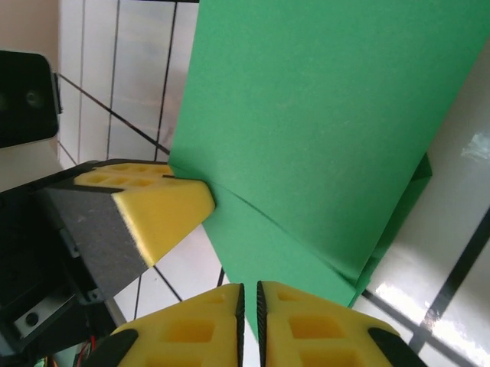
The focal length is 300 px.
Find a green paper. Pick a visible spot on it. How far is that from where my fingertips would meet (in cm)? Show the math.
Where the fingertips would meet: at (251, 298), depth ≈ 9.3 cm
Green paper: at (317, 101), depth ≈ 10.4 cm
Ahead = object depth - fingertip depth = 10.4 - 9.3 = 1.1 cm
Right of the fingertips ≈ 2.3 cm
Down from the fingertips ≈ -6.4 cm
Distance = √(ahead² + right² + down²) = √(1.1² + 2.3² + (-6.4)²) = 6.9 cm
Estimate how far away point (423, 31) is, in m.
0.08
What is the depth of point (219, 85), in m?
0.12
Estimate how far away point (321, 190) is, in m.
0.11
